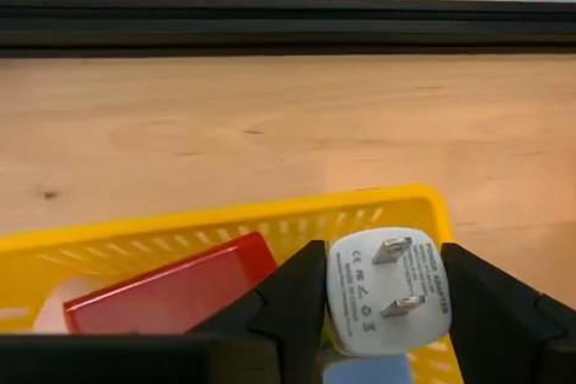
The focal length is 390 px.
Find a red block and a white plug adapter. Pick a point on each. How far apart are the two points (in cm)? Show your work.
Red block: at (172, 295), depth: about 10.7 cm
White plug adapter: at (388, 290), depth: about 8.9 cm
Gap across the image: about 5.8 cm
Depth gap = 10.7 - 8.9 = 1.8 cm
Distance = sqrt(gap across the image^2 + depth gap^2) = sqrt(5.8^2 + 1.8^2) = 6.1 cm
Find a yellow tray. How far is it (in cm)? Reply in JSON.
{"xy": [197, 242], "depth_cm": 12.8}
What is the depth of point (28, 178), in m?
0.170
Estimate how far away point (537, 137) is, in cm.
21.3
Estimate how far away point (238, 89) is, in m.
0.194
